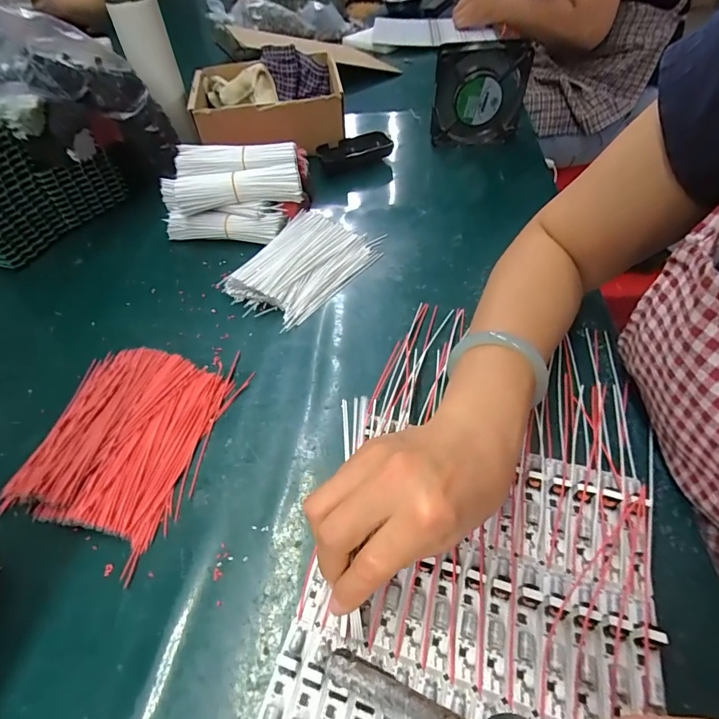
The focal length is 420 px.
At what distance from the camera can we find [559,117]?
0.993m

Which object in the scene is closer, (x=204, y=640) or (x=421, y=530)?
(x=421, y=530)

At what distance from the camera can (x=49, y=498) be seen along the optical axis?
0.900ft

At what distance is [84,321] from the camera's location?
1.356 ft

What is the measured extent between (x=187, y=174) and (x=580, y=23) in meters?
0.885

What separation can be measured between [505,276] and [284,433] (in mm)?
224

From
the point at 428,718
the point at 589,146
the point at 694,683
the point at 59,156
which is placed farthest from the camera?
the point at 589,146

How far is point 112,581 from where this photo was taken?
0.839ft

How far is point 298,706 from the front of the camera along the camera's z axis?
0.218 metres

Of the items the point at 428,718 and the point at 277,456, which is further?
the point at 277,456

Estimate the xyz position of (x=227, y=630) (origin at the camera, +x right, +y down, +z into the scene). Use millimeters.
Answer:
(-80, 163, 241)

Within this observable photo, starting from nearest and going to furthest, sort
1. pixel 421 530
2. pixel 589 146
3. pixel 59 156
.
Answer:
pixel 421 530 < pixel 59 156 < pixel 589 146

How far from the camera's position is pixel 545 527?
0.277 m

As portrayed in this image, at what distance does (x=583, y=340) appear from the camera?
378 mm

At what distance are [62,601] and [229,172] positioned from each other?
1.466 ft

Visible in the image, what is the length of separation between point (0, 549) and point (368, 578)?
0.844ft

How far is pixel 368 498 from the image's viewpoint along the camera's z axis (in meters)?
0.211

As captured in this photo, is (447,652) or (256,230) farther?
(256,230)

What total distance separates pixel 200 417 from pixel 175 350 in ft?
0.291

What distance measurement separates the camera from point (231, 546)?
271mm

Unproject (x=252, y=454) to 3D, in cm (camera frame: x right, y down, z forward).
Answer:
(-8.5, 7.5, 31.7)

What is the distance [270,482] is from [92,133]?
47.2cm

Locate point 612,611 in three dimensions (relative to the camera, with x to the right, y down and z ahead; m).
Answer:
(0.142, 0.143, 0.243)
